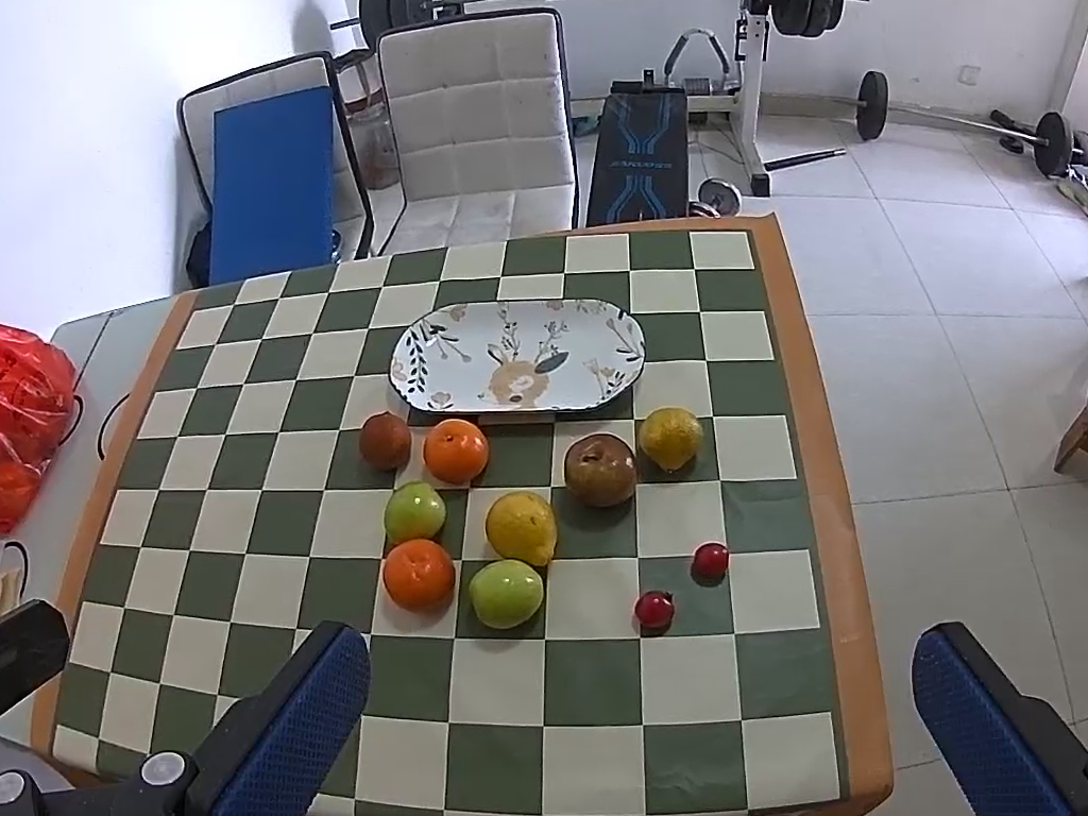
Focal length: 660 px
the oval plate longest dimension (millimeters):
276
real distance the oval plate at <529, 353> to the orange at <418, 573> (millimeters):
285
